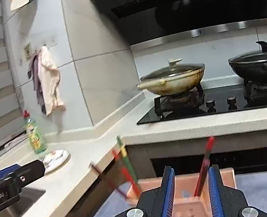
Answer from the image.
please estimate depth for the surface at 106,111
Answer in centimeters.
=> Approximately 106.0 centimeters.
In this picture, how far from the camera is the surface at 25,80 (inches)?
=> Close to 42.3 inches.
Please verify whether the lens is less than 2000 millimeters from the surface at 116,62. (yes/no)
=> yes
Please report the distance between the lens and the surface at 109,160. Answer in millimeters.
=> It's about 780 millimeters away.
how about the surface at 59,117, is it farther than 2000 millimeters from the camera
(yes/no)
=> no
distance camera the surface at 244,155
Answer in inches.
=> It's 27.9 inches away.
